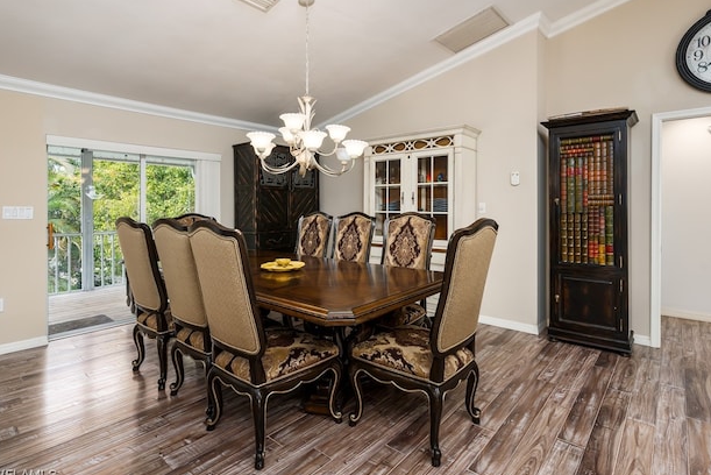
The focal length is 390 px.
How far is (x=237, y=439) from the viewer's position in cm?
209

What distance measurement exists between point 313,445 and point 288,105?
12.7 ft

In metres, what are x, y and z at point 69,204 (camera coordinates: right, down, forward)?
(-3.72, -0.43, 5.05)

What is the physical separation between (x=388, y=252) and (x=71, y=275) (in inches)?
187

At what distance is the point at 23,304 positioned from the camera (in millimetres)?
3447

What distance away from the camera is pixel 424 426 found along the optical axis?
2.21 meters

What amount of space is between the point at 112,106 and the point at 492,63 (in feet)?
12.8

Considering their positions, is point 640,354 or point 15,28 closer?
point 15,28

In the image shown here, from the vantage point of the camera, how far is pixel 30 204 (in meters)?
3.44

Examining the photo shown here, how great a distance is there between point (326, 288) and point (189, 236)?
30.6 inches

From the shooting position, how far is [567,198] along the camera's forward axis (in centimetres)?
357

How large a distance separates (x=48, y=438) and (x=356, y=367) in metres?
1.71

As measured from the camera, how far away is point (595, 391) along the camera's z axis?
8.65 ft

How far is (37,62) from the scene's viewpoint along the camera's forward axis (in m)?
3.09

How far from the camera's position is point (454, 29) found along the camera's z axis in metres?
3.67

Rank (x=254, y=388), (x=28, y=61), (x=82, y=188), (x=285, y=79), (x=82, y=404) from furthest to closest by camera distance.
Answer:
(x=82, y=188) > (x=285, y=79) > (x=28, y=61) > (x=82, y=404) > (x=254, y=388)

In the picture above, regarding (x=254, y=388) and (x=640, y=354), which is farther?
(x=640, y=354)

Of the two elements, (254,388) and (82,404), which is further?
(82,404)

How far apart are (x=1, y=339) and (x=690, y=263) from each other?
675 centimetres

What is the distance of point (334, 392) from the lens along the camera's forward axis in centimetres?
223

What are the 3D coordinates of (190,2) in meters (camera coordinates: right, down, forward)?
(-1.16, -1.65, 2.73)

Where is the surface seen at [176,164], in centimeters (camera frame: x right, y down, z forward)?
(-229, -93, 498)

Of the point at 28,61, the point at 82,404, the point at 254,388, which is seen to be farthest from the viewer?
the point at 28,61
